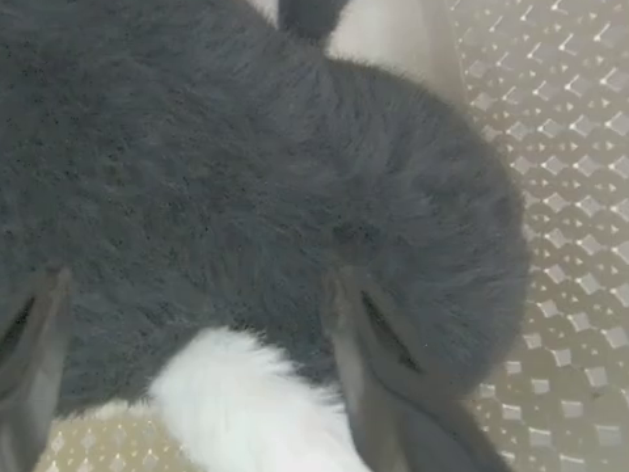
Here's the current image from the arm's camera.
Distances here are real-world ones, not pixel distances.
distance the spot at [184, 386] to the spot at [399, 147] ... 8.5 cm
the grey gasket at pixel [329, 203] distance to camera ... not in view
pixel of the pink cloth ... no pink cloth visible
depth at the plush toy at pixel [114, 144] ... 14.8 cm
